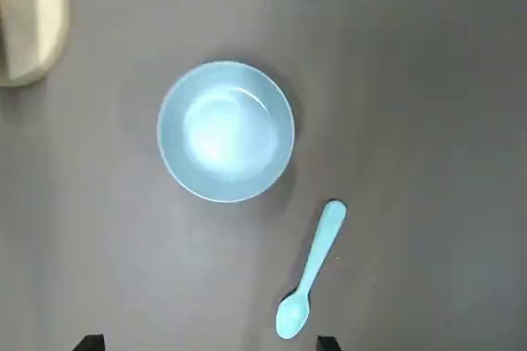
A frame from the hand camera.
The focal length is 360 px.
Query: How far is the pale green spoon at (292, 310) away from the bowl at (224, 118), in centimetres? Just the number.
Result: 21.5
